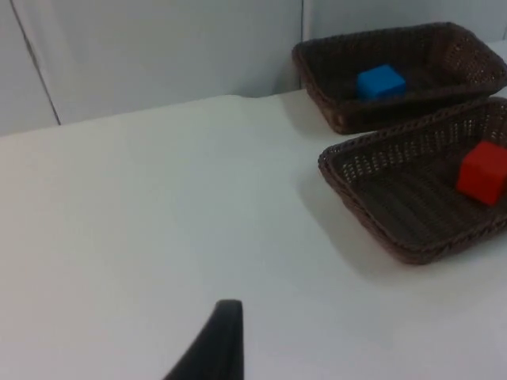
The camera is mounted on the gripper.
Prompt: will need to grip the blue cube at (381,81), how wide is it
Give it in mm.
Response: About 63 mm.

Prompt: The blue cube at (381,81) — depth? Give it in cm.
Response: Somewhere near 68.8 cm.

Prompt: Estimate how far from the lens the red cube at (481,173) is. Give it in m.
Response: Approximately 0.561 m.

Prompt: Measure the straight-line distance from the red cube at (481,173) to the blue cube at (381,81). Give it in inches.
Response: They're about 8.0 in apart.

